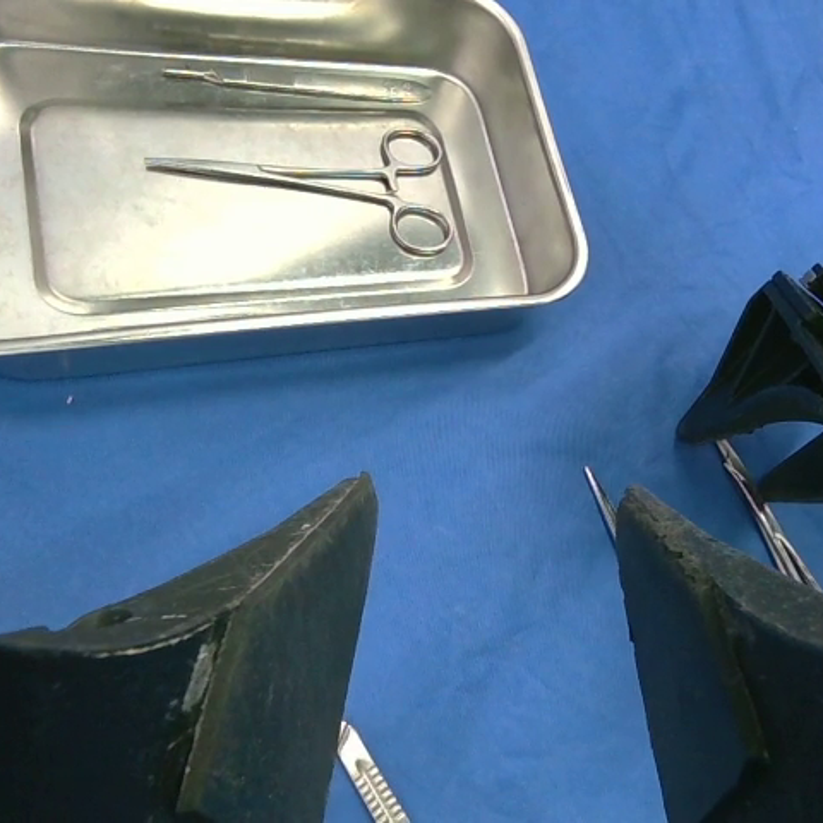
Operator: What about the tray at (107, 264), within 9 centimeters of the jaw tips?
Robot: no
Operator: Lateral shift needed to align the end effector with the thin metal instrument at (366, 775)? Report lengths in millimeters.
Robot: 44 to the left
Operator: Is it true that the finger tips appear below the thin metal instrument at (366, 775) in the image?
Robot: no
